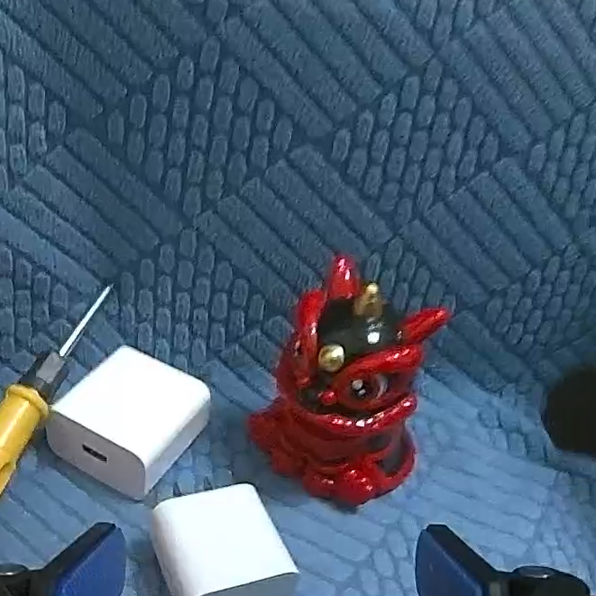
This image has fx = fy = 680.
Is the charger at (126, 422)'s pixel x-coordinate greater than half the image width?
no
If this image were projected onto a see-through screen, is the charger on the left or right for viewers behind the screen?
right
